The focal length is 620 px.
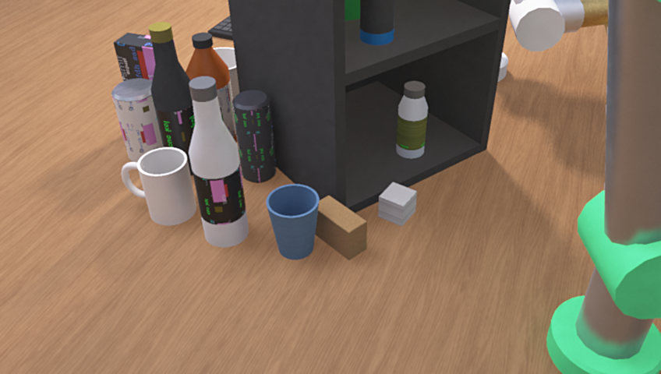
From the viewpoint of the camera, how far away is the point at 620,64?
45.3 cm

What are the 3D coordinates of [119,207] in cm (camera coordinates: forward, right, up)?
(90.3, -30.5, -3.0)

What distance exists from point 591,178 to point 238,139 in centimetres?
52.9

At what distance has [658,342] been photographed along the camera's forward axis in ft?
2.149

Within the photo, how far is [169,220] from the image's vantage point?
864 mm

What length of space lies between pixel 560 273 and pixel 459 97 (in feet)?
1.087

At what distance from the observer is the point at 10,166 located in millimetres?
989

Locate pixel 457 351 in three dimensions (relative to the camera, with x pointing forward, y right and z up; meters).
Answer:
(0.694, 0.141, -0.183)

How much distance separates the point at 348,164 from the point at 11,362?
0.515m

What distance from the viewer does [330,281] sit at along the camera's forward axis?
78.0cm

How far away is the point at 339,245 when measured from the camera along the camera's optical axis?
81.0 cm

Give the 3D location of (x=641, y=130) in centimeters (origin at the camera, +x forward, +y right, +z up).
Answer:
(47.2, 23.6, 4.3)

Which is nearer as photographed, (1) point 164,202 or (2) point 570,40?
(1) point 164,202

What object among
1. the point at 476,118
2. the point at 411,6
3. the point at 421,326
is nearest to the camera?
the point at 421,326

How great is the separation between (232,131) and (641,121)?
66.9cm

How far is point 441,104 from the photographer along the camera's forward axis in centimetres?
102.5

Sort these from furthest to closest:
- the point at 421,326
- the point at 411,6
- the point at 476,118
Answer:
1. the point at 476,118
2. the point at 411,6
3. the point at 421,326

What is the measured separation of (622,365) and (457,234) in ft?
0.887

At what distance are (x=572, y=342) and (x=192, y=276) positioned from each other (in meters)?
0.454

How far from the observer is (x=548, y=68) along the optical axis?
1209 millimetres

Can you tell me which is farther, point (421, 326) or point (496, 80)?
point (496, 80)

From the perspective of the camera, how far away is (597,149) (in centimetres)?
99.4

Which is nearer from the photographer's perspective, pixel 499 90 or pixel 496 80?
pixel 496 80
